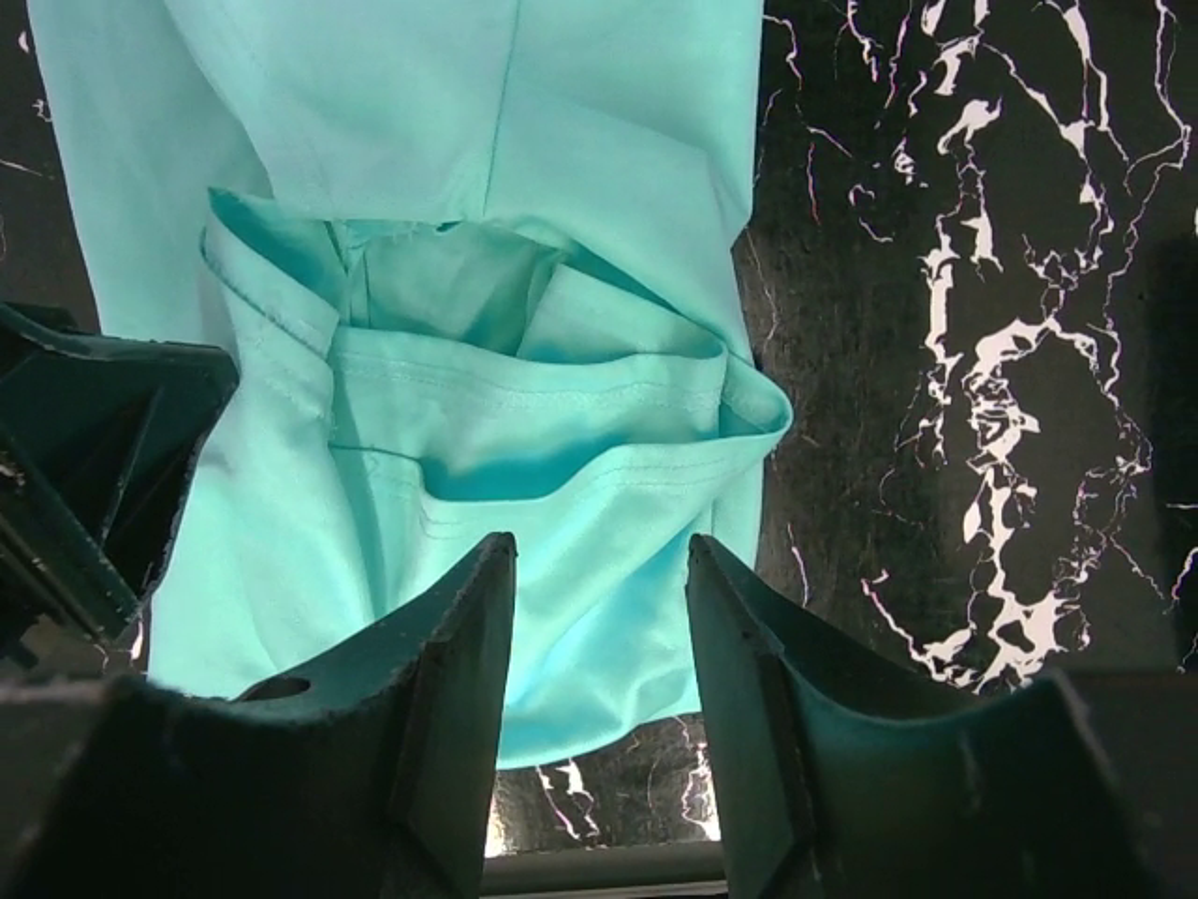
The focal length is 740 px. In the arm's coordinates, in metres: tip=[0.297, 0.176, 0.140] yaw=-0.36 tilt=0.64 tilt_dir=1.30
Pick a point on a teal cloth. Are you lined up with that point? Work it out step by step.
Teal cloth: at (452, 220)
Going straight down, the gripper lands at: (620, 447)
Gap right in the image ≈ -0.051 m
Gap up in the image ≈ 0.072 m
Image right, in the arm's axes = (cos(yaw), sin(yaw)) = (cos(-0.36), sin(-0.36)) = (0.936, -0.352)
Image up, in the arm's axes = (-sin(yaw), cos(yaw)) = (0.352, 0.936)
Move = gap right · image right + gap up · image up = -0.051 · (0.936, -0.352) + 0.072 · (0.352, 0.936) = (-0.022, 0.085) m
Goal = tip + move = (0.297, 0.176) + (-0.022, 0.085) = (0.275, 0.261) m
Length of the move = √((-0.022)² + 0.085²) = 0.088 m
Lined up (within 0.02 m)? 0.088 ≥ 0.02, so no
